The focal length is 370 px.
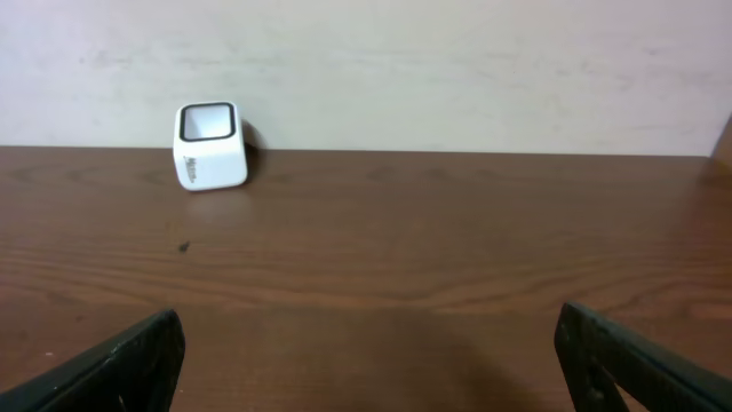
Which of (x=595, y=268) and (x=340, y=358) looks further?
(x=595, y=268)

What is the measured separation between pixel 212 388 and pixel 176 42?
485mm

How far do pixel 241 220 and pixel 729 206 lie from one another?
0.616 m

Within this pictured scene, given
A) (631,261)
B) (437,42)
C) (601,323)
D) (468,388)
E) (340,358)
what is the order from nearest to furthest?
1. (601,323)
2. (468,388)
3. (340,358)
4. (631,261)
5. (437,42)

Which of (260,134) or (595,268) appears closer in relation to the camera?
(595,268)

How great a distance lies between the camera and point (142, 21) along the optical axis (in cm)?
52.1

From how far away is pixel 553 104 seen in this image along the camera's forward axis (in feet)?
1.865

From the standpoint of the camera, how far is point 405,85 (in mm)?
558

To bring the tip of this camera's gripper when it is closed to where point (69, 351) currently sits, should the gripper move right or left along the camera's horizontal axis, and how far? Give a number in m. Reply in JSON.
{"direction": "left", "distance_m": 0.224}

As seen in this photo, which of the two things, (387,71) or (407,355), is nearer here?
(407,355)

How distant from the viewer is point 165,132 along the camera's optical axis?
0.606 meters

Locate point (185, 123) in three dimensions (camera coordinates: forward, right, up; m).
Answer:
(0.497, -0.238, 0.110)

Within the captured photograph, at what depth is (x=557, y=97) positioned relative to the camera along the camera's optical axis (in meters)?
0.563

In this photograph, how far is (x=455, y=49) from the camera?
0.531 m

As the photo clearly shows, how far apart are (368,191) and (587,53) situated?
37.5 cm

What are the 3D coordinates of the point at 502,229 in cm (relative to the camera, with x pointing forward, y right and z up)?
(42.8, 16.2, -2.9)

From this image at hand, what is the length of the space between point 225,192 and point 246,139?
14.7 centimetres

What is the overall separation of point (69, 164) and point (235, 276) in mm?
413

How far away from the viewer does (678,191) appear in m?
0.506

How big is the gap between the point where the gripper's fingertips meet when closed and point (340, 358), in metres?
0.203

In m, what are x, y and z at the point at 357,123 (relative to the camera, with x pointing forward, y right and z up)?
(0.590, -0.008, 0.129)

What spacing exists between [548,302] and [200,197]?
0.419 m

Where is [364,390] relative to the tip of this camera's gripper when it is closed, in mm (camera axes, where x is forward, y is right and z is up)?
(163, 1, -95)

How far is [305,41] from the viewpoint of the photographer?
0.530 metres

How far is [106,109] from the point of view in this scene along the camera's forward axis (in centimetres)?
58.9

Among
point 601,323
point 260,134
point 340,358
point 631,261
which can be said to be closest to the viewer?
point 601,323

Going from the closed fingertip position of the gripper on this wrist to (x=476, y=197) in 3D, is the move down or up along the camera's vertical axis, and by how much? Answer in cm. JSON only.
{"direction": "up", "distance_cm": 4.4}
